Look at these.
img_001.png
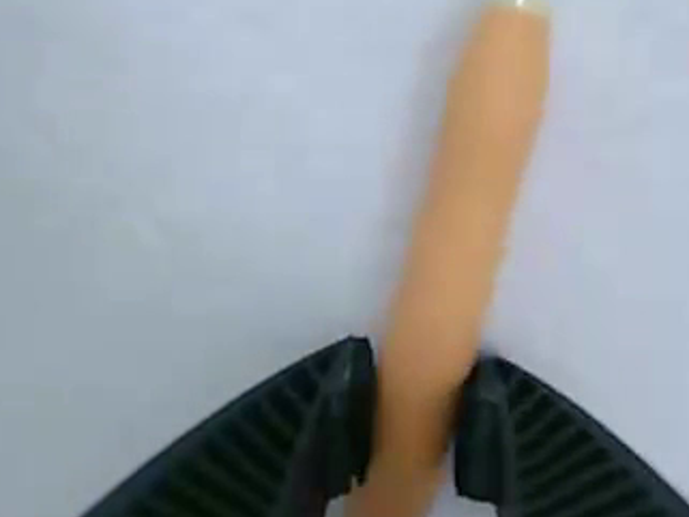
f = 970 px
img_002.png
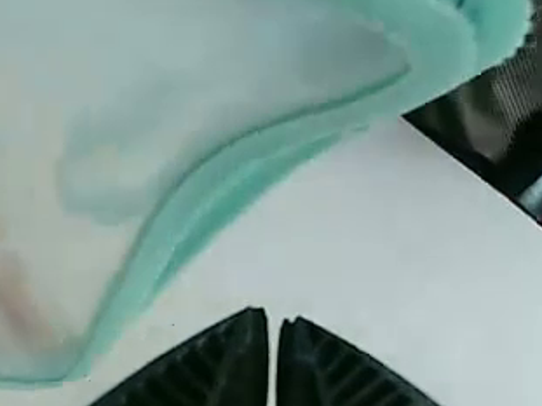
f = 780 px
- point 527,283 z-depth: 51 cm.
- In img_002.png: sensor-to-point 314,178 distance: 48 cm.
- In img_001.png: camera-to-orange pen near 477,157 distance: 13 cm.
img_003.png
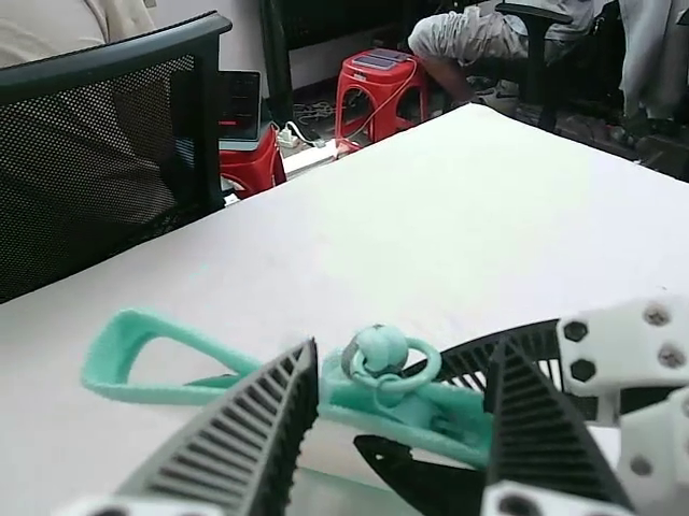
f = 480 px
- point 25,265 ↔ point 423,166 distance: 48 cm.
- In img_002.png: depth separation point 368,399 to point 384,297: 33 cm.
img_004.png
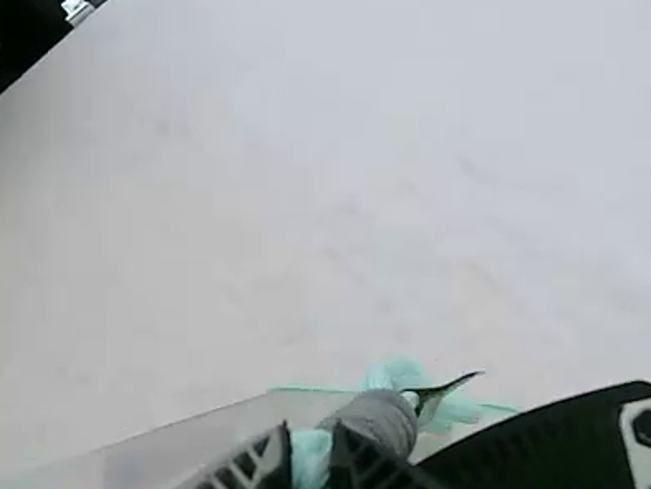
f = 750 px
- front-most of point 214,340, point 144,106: Point 214,340.
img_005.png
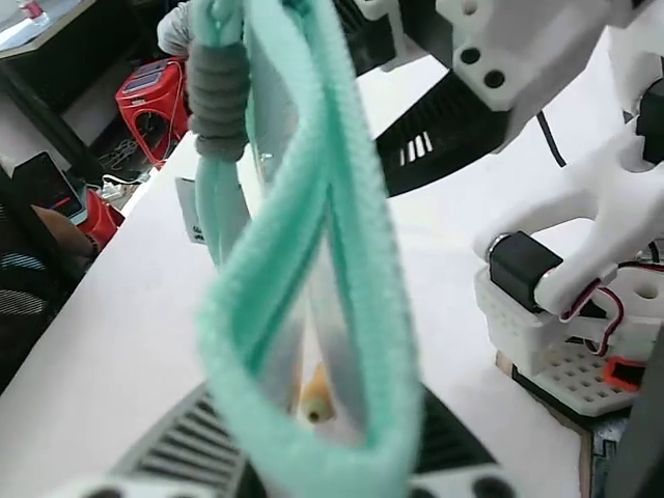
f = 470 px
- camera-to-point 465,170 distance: 47 cm.
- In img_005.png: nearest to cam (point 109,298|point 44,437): Point 44,437.
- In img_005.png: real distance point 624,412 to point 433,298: 16 cm.
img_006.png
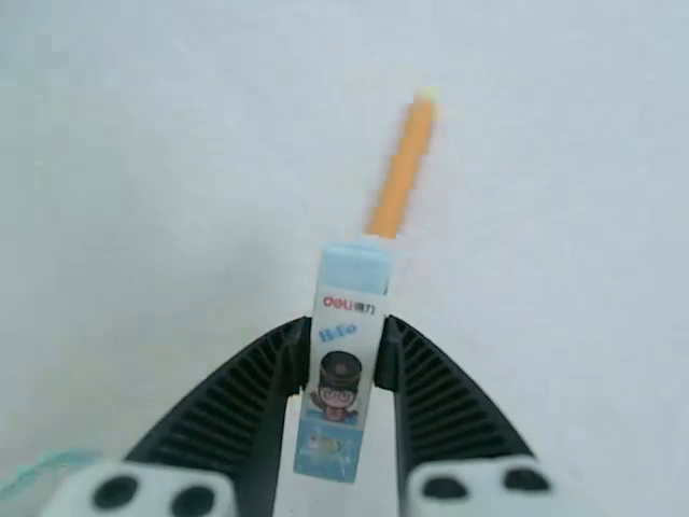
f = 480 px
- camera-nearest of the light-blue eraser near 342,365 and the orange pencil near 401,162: The light-blue eraser.
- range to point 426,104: 19 cm.
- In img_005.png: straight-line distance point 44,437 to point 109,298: 17 cm.
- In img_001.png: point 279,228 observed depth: 14 cm.
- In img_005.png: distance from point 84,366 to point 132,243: 19 cm.
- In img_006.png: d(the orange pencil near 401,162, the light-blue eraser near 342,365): 9 cm.
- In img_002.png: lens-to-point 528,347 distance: 47 cm.
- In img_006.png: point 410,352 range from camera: 12 cm.
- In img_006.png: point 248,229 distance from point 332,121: 6 cm.
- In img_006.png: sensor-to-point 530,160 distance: 19 cm.
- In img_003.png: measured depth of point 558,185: 51 cm.
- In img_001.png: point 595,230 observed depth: 14 cm.
